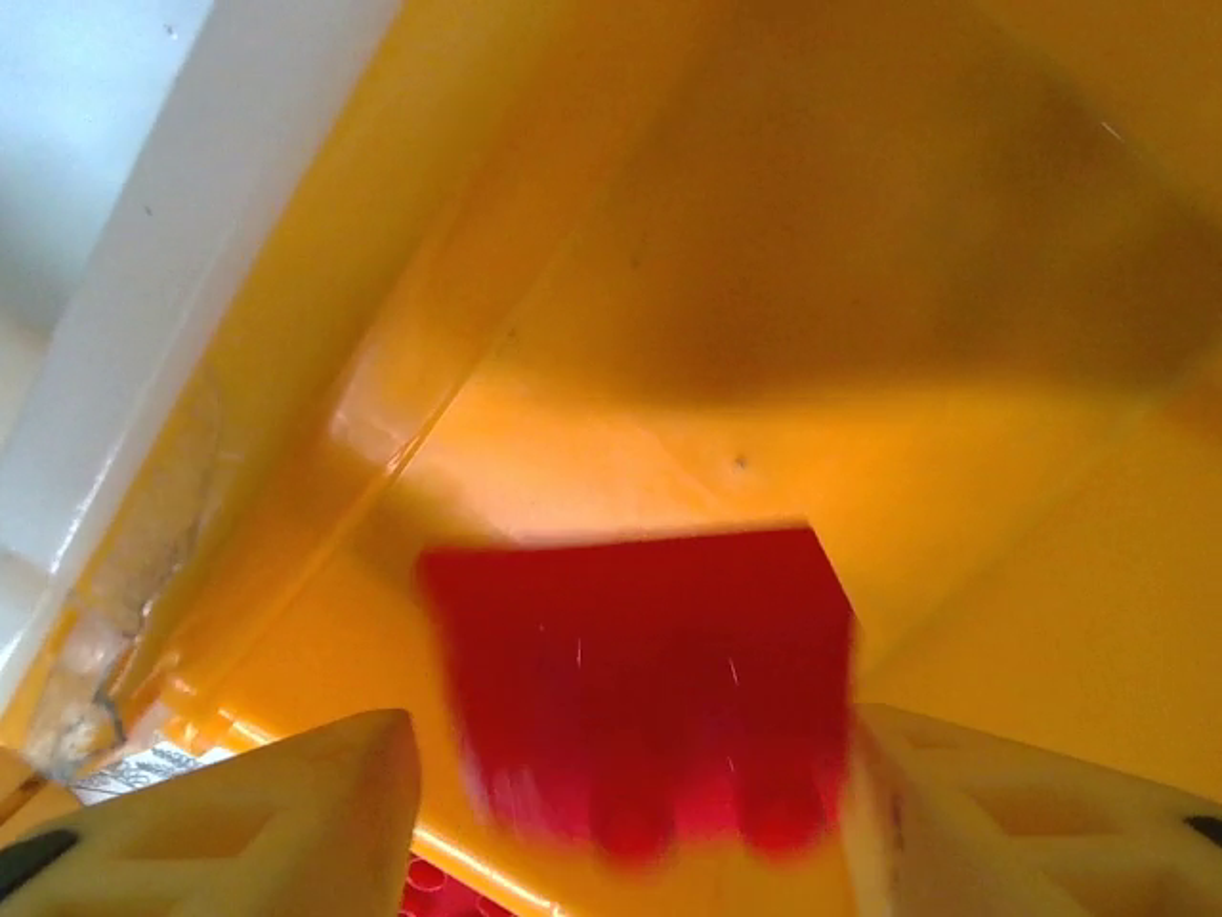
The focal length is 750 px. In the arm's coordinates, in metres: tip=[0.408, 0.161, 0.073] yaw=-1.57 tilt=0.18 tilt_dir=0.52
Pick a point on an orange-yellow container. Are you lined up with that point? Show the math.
Orange-yellow container: at (863, 268)
Spot straight below the gripper: (646, 565)
Offset right in the picture ≈ 0.037 m
Offset up in the picture ≈ 0.055 m
Picture right, in the arm's axes = (cos(yaw), sin(yaw)) = (cos(-1.57), sin(-1.57)) = (0.001, -1.000)
Picture up, in the arm's axes = (-sin(yaw), cos(yaw)) = (1.000, 0.001)
Move = offset right * picture right + offset up * picture up = 0.037 * (0.001, -1.000) + 0.055 * (1.000, 0.001) = (0.055, -0.037) m
Goal = tip + move = (0.408, 0.161) + (0.055, -0.037) = (0.463, 0.124) m
Length of the move = sqrt(0.055^2 + (-0.037)^2) = 0.066 m
Lined up (within 0.02 m)? 0.066 >= 0.02, so no
